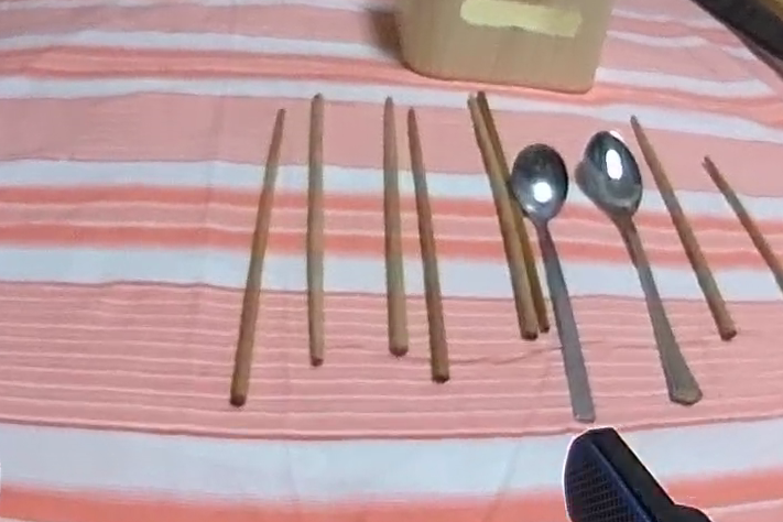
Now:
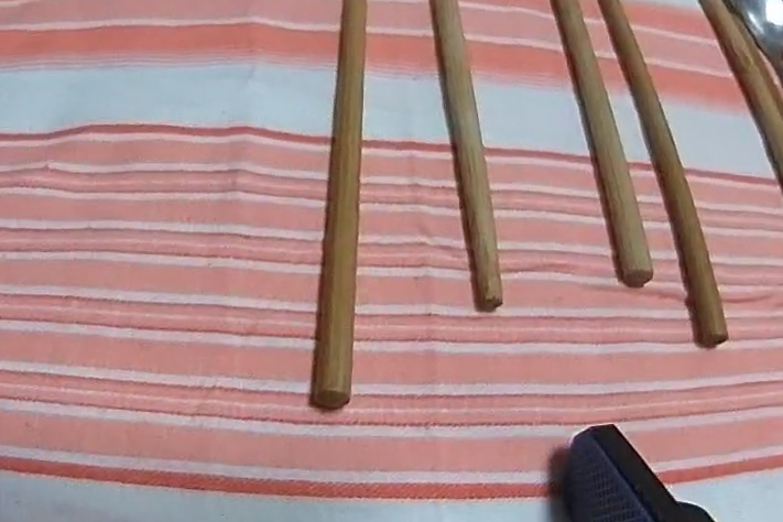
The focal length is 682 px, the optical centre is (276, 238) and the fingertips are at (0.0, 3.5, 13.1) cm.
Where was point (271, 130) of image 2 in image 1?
[215, 285]
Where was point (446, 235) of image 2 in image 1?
[298, 333]
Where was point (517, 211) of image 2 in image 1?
[339, 321]
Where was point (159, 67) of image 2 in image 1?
[154, 251]
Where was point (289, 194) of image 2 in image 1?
[224, 315]
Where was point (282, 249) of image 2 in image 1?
[220, 339]
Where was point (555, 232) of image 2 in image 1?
[359, 331]
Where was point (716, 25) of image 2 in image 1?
[498, 207]
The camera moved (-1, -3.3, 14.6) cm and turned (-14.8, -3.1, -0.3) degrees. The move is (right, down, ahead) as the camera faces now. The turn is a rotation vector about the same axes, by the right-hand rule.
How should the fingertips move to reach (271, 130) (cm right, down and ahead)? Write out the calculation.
Same point in image 1: (215, 285)
Lens distortion: small
Corrected for the turn = (215, 285) rotated by (14.8, 3.1, 0.3) degrees = (252, 107)
Shift in y = 107 − 130 = -23 px
Pixels from centre = 107 − 238 = -131 px
Depth = (focal length × move down − pixels from centre × move ahead) ÷ shift = (682 × (-3.3) − (-131) × 14.6) ÷ (-23) = (-2250.6 − (-1912.6)) ÷ (-23) = -338 ÷ (-23) = 14.7 cm
Right of the camera = (x − centre x) × depth ÷ focal length = (271 − 276) × 14.7 ÷ 682 = -0.1 cm
Down from the camera = (y − centre y) × depth ÷ focal length = (130 − 238) × 14.7 ÷ 682 = -2.3 cm
Offset = (right, down, depth) − fingertips = (-0.1, -2.3, 14.7) − (0.0, 3.5, 13.1) = (-0.1, -5.8, 1.6) cm
Between the fingers? no
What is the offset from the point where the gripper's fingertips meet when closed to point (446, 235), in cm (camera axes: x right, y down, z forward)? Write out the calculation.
Same point in image 1: (298, 333)
Lens distortion: small
Corrected for the turn = (298, 333) rotated by (14.8, 3.1, 0.3) degrees = (335, 156)
Shift in x = 335 − 446 = -111 px
Pixels from centre = 335 − 276 = 59 px
Depth = (focal length × move right − pixels from centre × move ahead) ÷ shift = (682 × (-1) − 59 × 14.6) ÷ (-111) = (-682 − 861.4) ÷ (-111) = -1543.4 ÷ (-111) = 13.9 cm
Right of the camera = (x − centre x) × depth ÷ focal length = (446 − 276) × 13.9 ÷ 682 = 3.5 cm
Down from the camera = (y − centre y) × depth ÷ focal length = (235 − 238) × 13.9 ÷ 682 = -0.1 cm
Offset = (right, down, depth) − fingertips = (3.5, -0.1, 13.9) − (0.0, 3.5, 13.1) = (3.5, -3.6, 0.8) cm
Between the fingers? no
